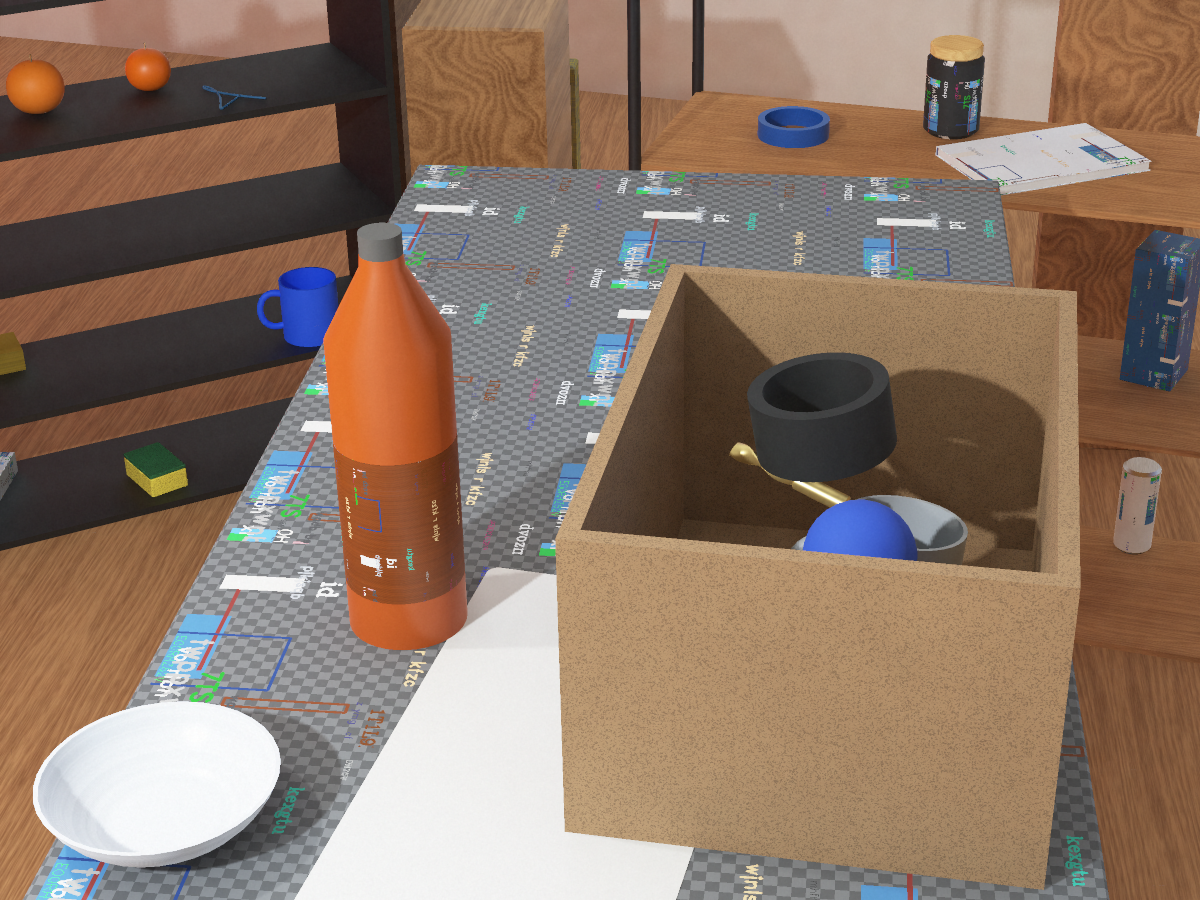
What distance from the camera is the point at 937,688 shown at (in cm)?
115.9

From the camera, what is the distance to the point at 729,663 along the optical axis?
46.46 inches

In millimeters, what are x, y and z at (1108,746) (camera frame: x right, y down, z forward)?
(631, 368, 2467)

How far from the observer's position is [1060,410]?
129.0 cm

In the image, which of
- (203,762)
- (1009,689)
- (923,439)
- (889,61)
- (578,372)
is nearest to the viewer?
(1009,689)

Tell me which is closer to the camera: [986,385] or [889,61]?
[986,385]

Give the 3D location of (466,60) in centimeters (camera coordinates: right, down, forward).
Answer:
(-19.0, -55.4, 282.8)

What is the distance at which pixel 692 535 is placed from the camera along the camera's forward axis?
157.5 cm

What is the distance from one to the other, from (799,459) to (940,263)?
2.504 feet

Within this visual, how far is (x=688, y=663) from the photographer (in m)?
1.19

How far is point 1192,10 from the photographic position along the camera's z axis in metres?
2.77

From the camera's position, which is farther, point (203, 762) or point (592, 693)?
point (203, 762)

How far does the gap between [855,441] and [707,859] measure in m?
0.29

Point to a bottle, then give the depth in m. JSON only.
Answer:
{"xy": [396, 452], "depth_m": 1.368}

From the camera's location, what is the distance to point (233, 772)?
1.31 metres

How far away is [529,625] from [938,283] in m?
0.39

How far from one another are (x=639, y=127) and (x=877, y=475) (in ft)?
3.49

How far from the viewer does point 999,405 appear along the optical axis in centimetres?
149.2
